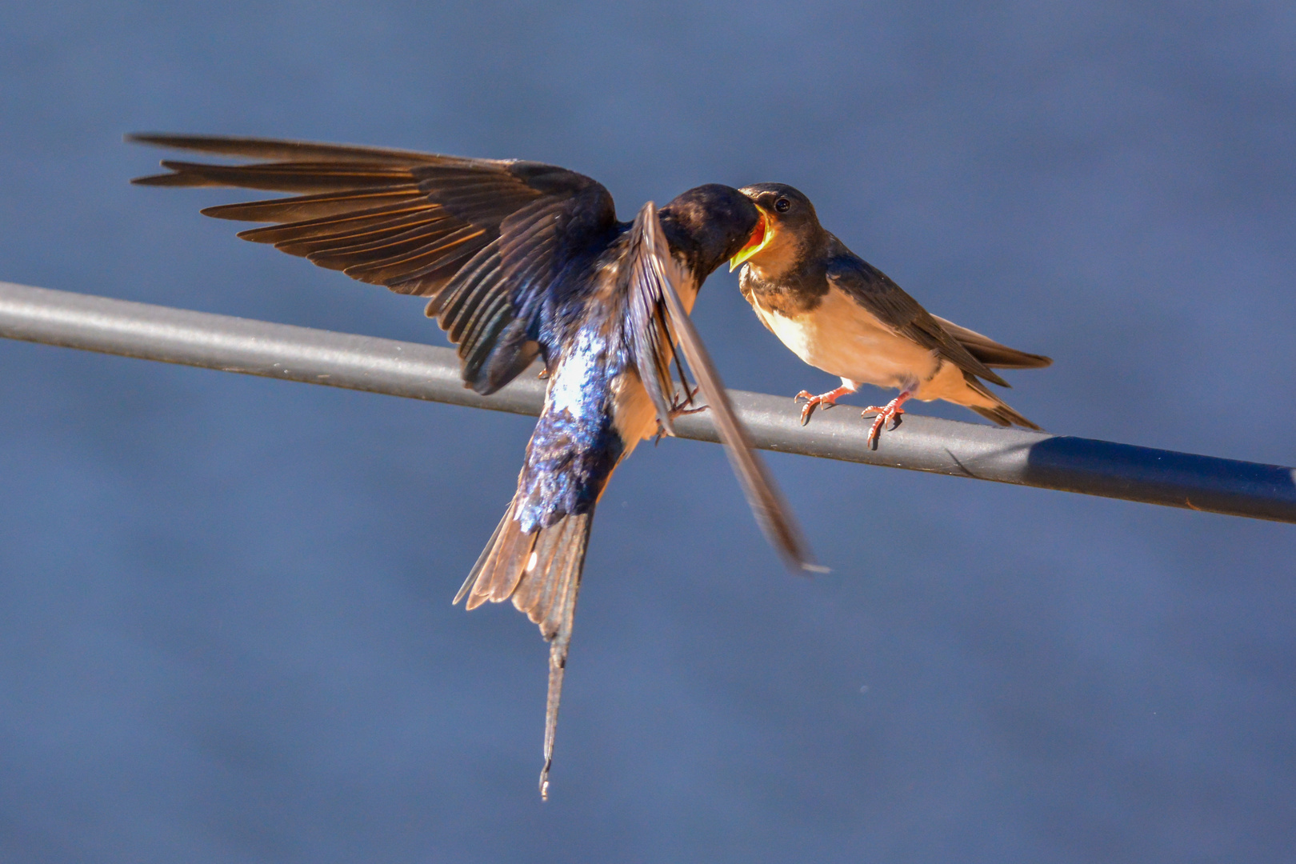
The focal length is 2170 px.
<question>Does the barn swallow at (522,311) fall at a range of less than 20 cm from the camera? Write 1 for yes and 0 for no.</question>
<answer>0</answer>
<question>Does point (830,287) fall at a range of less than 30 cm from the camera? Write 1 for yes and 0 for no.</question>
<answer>0</answer>
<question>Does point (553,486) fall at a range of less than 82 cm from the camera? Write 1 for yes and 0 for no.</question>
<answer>1</answer>
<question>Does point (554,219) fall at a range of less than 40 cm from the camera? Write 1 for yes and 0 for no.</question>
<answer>0</answer>
